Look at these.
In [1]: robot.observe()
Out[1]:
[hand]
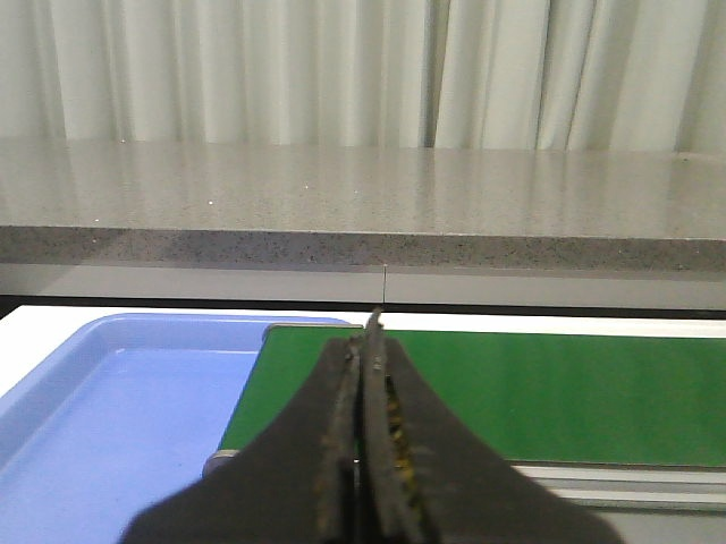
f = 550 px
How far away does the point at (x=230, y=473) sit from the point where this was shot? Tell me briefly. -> Somewhere near 6.8 centimetres.
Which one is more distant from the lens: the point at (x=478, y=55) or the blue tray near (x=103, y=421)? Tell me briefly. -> The point at (x=478, y=55) is deeper.
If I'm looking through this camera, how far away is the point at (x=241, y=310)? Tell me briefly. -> Estimated at 64.5 centimetres.
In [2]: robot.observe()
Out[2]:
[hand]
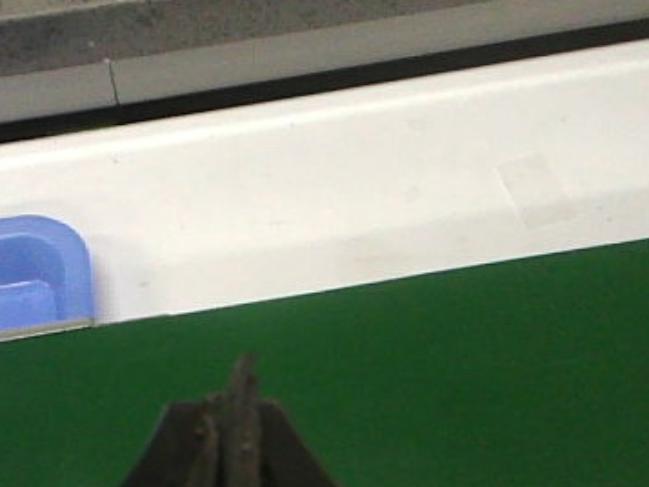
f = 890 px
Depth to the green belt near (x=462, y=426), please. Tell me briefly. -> I'd say 36.6 centimetres.
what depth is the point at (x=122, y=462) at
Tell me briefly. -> I'd say 34.8 centimetres.
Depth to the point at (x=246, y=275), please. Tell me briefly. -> That's 47.6 centimetres.
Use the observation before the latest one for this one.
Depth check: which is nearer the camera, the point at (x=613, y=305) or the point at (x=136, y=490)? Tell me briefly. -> The point at (x=136, y=490) is in front.
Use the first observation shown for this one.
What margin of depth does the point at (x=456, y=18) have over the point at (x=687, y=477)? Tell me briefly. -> Roughly 78.2 centimetres.
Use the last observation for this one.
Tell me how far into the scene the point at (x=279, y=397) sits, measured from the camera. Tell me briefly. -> The camera is 36.8 centimetres from the point at (x=279, y=397).
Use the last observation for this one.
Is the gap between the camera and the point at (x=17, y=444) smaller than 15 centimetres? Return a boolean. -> false
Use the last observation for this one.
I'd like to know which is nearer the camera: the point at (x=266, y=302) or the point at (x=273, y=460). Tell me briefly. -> It looks like the point at (x=273, y=460) is nearer.
